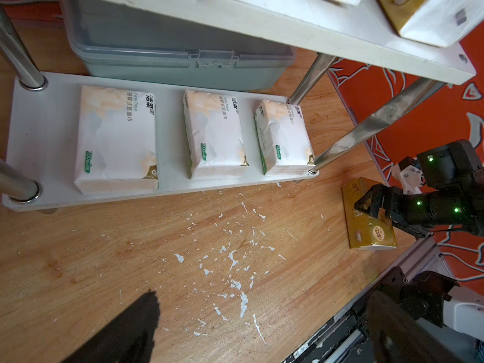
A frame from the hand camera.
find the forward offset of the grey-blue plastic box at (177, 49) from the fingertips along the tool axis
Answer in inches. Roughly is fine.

14 in

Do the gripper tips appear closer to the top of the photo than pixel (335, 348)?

yes

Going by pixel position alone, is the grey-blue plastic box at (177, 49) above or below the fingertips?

above

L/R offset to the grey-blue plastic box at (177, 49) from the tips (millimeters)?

143 mm to the left

